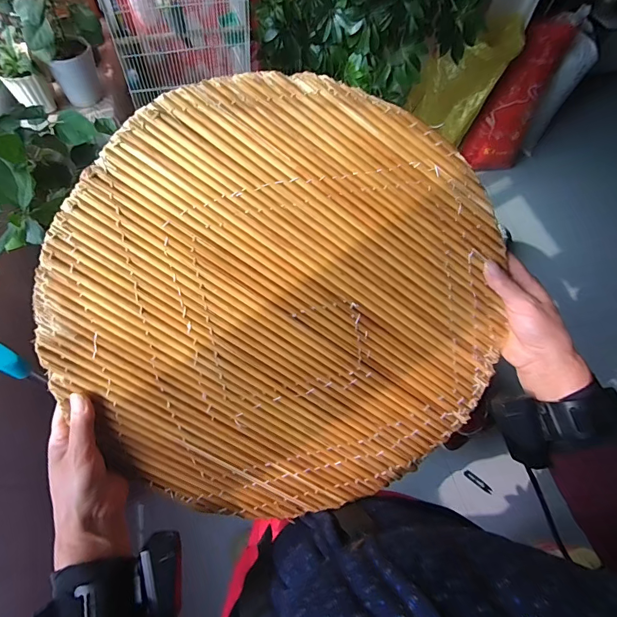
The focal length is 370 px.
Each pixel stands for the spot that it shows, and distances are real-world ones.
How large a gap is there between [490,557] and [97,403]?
329 millimetres

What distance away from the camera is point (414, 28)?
44.69 inches

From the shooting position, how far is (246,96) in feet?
1.096

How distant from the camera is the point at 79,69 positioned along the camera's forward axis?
1127mm

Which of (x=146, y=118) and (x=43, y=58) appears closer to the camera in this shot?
(x=146, y=118)

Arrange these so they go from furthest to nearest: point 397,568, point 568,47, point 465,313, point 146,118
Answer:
1. point 568,47
2. point 465,313
3. point 146,118
4. point 397,568

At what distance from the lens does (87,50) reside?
1.102m

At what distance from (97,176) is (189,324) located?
15.7cm

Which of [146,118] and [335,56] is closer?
[146,118]

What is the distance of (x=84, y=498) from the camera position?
0.311 m

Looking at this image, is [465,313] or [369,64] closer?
[465,313]

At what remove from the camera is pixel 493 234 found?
1.285 ft

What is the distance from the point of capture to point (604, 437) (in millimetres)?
361

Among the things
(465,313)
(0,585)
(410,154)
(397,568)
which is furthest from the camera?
(0,585)

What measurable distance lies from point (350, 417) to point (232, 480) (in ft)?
0.469

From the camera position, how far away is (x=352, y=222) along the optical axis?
14.51 inches

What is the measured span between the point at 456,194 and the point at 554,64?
6.580 ft

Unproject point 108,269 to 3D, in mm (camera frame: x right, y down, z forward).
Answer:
(-184, -36, 323)

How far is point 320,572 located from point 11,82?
4.748ft

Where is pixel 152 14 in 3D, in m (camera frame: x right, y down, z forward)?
(-0.595, -1.117, 1.322)

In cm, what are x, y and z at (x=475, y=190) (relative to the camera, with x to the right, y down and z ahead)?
(16.5, -11.9, 38.2)

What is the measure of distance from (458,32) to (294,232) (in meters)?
1.154

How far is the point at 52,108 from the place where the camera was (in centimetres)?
110.4
